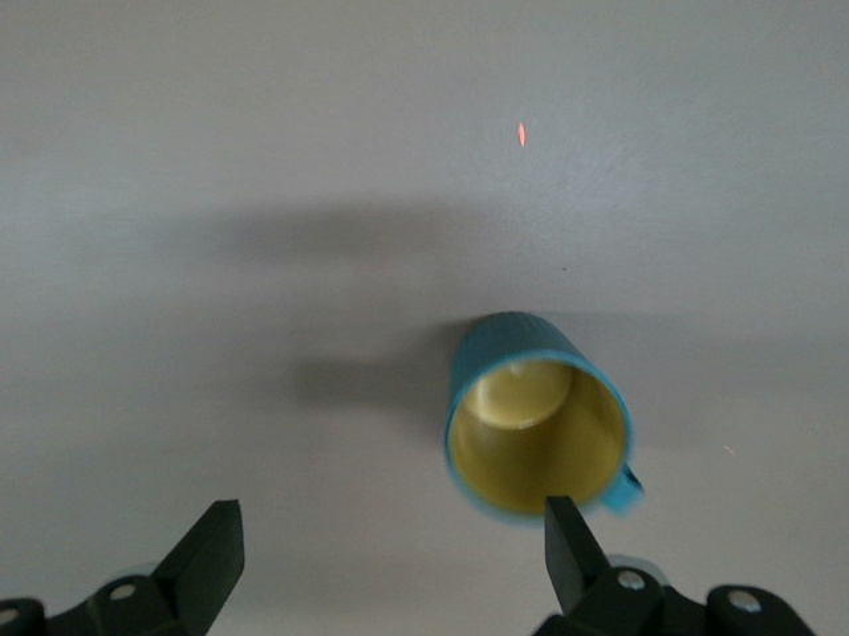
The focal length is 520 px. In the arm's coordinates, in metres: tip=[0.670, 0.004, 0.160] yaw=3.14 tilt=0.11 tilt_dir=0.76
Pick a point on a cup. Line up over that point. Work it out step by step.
Cup: pixel (537, 427)
Where the gripper would land: (427, 369)
Gap right in the image ≈ 0.067 m
Gap up in the image ≈ -0.035 m
Image right, in the arm's axes = (cos(yaw), sin(yaw)) = (cos(3.14), sin(3.14)) = (-1.000, 0.002)
Image up, in the arm's axes = (-sin(yaw), cos(yaw)) = (-0.002, -1.000)
Move = gap right × image right + gap up × image up = 0.067 × (-1.000, 0.002) + (-0.035) × (-0.002, -1.000) = (-0.067, 0.035) m
Target = tip + move = (0.670, 0.004) + (-0.067, 0.035) = (0.603, 0.039) m
Length of the move = √((-0.067)² + 0.035²) = 0.076 m
Lined up to begin with (within 0.02 m)? 0.076 ≥ 0.02, so no
